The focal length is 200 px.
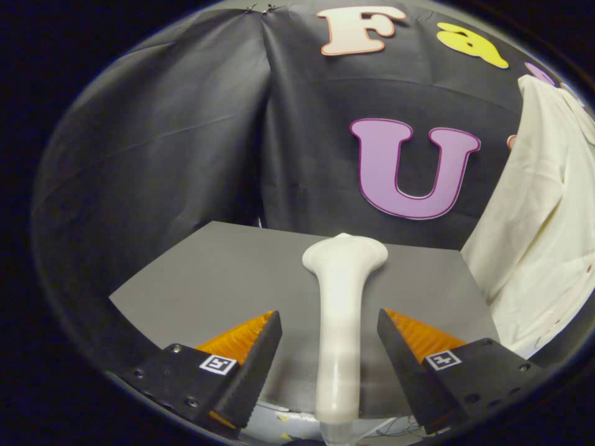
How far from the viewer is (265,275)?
0.975 ft

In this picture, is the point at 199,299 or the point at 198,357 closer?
the point at 198,357

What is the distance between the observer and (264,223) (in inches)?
25.82

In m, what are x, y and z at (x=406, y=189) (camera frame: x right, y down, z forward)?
(0.293, -0.108, 0.488)

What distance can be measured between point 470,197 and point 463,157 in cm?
13.3

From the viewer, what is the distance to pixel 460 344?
0.062 metres

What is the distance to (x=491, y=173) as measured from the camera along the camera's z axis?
336 millimetres

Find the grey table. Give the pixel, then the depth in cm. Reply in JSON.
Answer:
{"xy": [222, 279], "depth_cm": 29.3}

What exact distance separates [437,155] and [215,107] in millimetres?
587

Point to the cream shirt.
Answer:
(551, 210)

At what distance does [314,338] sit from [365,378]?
79mm

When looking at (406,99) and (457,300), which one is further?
(406,99)

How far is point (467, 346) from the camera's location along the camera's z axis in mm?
53

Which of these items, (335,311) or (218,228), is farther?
(218,228)

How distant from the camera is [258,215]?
649mm

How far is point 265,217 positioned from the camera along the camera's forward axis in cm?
63.9

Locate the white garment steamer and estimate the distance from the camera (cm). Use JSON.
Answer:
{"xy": [340, 321], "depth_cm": 16.4}

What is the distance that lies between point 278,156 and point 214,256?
1.131 feet

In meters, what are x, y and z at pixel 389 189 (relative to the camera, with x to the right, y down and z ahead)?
(0.250, -0.108, 0.512)

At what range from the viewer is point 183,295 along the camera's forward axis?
0.255 meters
